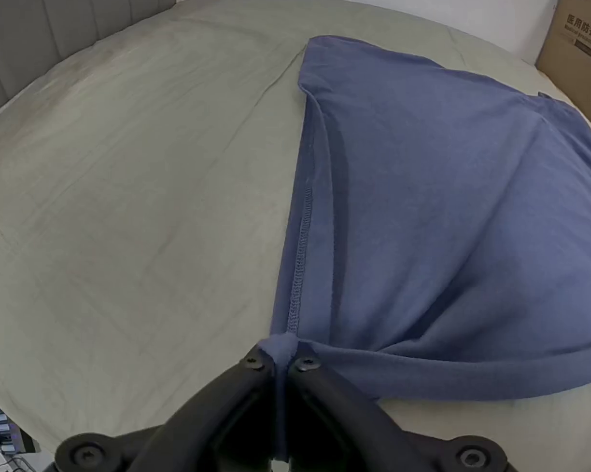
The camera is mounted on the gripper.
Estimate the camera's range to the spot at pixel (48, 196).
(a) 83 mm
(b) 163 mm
(b)
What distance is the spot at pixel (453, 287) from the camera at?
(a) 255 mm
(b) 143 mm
(b)
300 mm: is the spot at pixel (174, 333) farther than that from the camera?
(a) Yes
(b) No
(b)
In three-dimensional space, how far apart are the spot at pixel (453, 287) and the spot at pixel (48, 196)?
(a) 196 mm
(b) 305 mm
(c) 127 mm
(b)
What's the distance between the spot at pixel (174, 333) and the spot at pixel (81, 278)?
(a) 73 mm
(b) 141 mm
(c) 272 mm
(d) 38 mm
(a)
